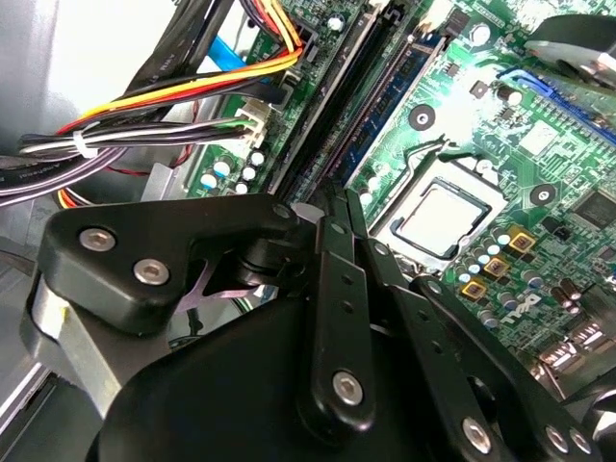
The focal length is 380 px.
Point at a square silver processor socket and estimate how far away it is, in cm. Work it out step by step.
Pixel: (444, 207)
Endpoints: (404, 254), (474, 171)
Size in the image = √((474 − 404)² + (254 − 171)²) = 109 px
True size ≈ 5.5 cm
Depth = focal length × true size / size in the image = 380 × 5.5 / 109 = 19.2 cm
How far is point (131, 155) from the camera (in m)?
0.205
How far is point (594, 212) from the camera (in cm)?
19.2
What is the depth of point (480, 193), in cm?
18.5
